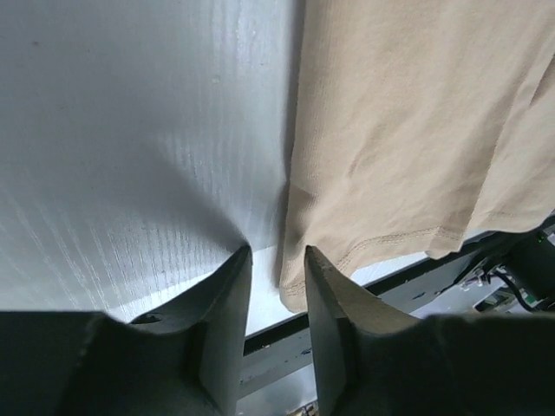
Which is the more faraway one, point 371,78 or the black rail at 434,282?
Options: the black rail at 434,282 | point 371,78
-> the black rail at 434,282
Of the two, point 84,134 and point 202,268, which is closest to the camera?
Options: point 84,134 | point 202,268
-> point 84,134
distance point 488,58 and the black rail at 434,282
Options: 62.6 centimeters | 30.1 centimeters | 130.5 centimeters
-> 30.1 centimeters
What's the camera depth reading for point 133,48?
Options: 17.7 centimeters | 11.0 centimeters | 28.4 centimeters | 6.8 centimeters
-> 6.8 centimeters
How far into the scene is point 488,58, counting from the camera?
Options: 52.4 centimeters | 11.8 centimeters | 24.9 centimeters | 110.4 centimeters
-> 11.8 centimeters
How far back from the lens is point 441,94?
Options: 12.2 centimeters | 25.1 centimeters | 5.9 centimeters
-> 12.2 centimeters
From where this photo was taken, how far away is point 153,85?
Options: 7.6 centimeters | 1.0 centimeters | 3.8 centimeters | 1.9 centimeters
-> 7.6 centimeters
